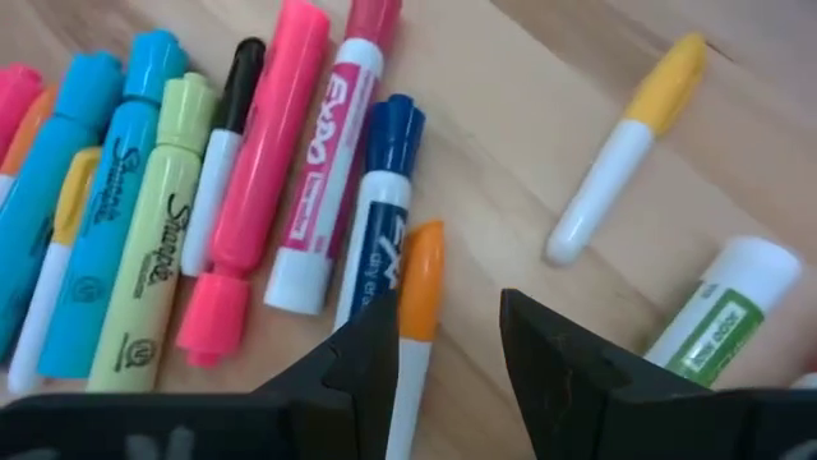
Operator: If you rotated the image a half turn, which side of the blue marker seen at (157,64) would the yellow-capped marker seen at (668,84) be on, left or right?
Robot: left
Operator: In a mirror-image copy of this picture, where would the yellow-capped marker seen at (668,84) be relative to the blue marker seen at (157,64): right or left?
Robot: left
